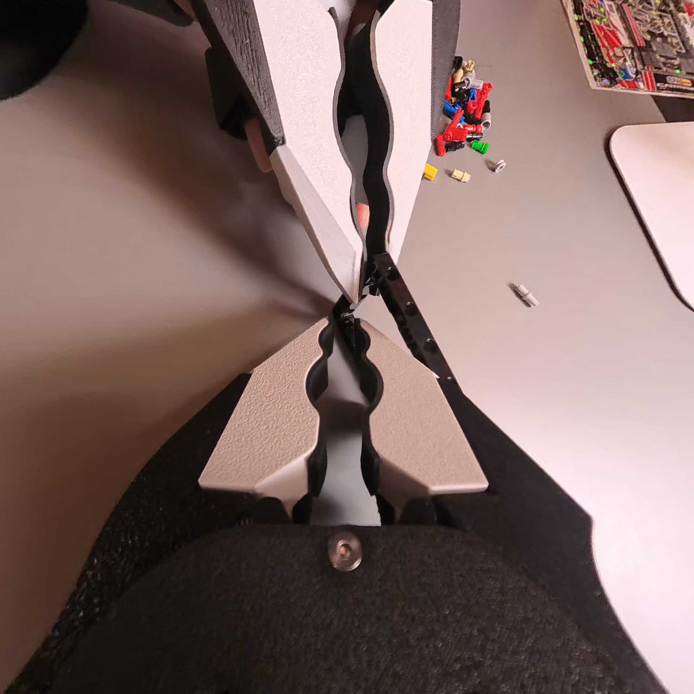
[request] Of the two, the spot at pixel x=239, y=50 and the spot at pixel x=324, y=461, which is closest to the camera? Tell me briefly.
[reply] Closer: the spot at pixel x=239, y=50
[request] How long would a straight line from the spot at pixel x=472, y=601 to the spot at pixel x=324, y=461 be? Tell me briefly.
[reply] I get 100 mm.
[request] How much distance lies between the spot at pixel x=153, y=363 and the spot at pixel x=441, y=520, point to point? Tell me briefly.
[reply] I get 146 mm.
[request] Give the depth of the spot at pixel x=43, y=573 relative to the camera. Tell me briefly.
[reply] Roughly 119 mm.
